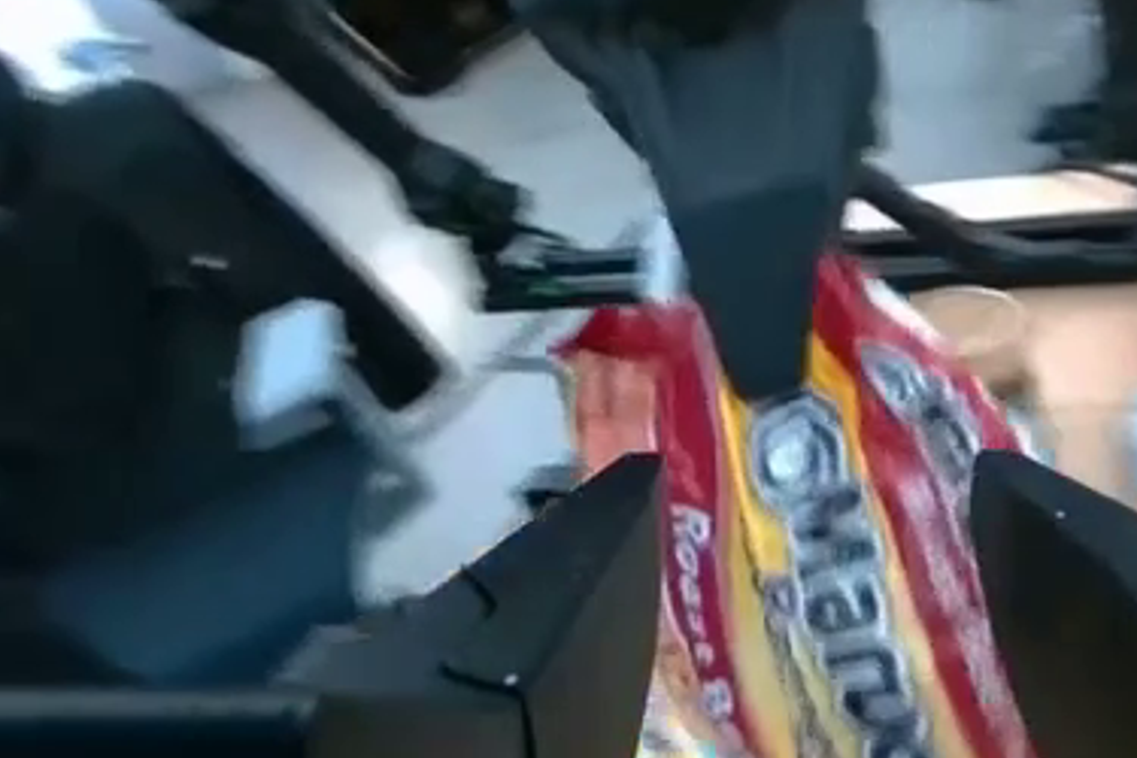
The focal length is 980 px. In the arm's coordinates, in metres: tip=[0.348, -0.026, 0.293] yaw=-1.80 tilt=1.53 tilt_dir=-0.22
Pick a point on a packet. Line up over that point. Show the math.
Packet: pixel (853, 653)
Where the gripper would land: below the picture
Gap right in the picture ~ -0.003 m
Gap up in the picture ~ 0.028 m
Picture right, in the arm's axes = (cos(yaw), sin(yaw)) = (cos(-1.80), sin(-1.80)) = (-0.227, -0.974)
Picture up, in the arm's axes = (-sin(yaw), cos(yaw)) = (0.974, -0.227)
Move = gap right * picture right + gap up * picture up = -0.003 * (-0.227, -0.974) + 0.028 * (0.974, -0.227) = (0.028, -0.003) m
Target = tip + move = (0.348, -0.026) + (0.028, -0.003) = (0.376, -0.029) m
Distance to move = sqrt(0.028**2 + (-0.003)**2) = 0.028 m
Lined up to begin with (within 0.02 m)? 0.028 >= 0.02, so no
